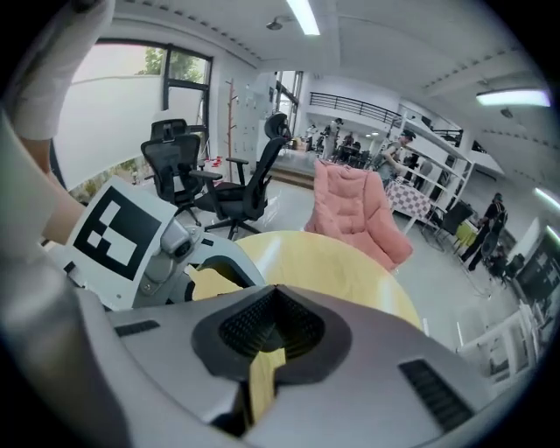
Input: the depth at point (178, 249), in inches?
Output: roughly 3.6 inches
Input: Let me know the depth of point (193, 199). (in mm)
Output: roughly 1323 millimeters
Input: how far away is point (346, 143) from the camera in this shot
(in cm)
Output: roughly 388.6 centimeters
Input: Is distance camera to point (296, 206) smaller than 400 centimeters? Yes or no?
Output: yes
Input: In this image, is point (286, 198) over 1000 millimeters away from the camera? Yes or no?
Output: yes
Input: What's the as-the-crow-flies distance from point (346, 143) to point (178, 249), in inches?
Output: roughly 207.2 inches
